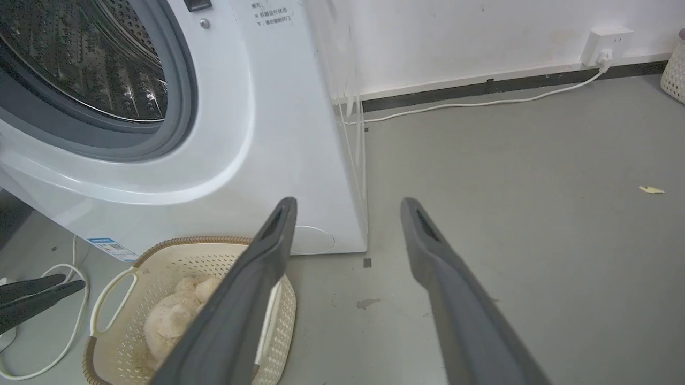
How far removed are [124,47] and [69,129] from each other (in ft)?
0.686

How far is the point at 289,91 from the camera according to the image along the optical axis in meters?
0.267

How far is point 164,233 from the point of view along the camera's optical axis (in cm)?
50.7

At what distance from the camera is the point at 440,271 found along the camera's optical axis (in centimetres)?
7.6

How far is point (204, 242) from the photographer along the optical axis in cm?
47.6

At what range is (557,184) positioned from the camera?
57.0cm

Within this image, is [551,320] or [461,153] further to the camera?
[461,153]

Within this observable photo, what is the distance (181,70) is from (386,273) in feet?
1.533

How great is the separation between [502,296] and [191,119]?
564mm

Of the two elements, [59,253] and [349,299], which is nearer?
[349,299]

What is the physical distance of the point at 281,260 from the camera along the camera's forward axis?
86 mm

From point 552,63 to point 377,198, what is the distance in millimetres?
656

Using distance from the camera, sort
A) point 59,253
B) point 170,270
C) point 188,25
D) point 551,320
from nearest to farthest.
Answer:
1. point 188,25
2. point 551,320
3. point 170,270
4. point 59,253

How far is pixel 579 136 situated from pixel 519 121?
14.3 cm

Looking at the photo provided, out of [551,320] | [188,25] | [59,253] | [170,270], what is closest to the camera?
[188,25]

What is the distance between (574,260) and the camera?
0.464 m

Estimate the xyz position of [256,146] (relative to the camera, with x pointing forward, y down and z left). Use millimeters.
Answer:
(324, -54, 104)

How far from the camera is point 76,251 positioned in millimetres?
744

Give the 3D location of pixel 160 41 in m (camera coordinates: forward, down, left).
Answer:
(0.253, -0.147, 0.178)

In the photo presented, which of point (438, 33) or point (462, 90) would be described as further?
point (462, 90)

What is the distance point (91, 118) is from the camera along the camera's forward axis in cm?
41.2

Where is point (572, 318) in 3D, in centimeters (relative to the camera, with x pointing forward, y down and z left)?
(40.7, 21.1, -37.8)

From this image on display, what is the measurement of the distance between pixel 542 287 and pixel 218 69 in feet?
1.962
